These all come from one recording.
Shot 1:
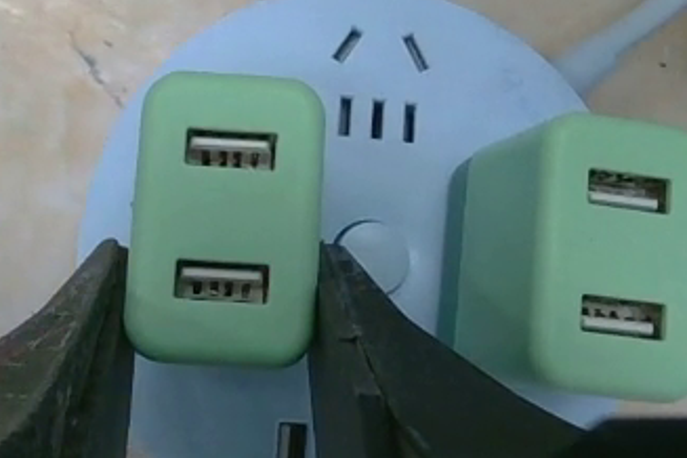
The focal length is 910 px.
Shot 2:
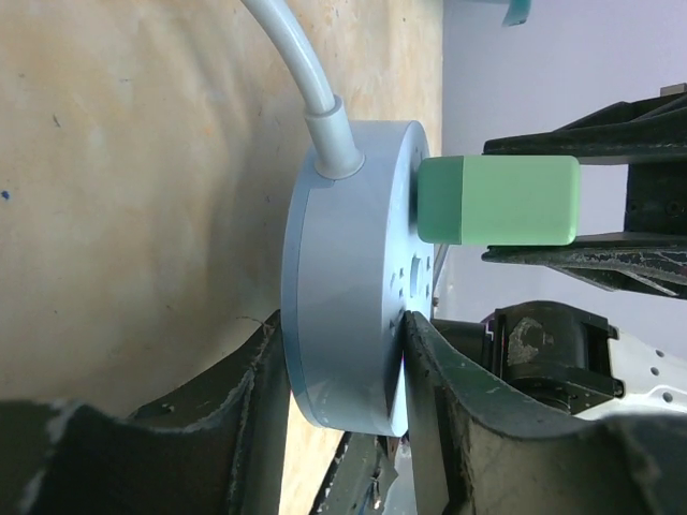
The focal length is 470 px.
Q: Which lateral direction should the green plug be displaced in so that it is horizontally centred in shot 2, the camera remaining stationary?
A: left
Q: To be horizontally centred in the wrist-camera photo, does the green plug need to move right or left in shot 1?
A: right
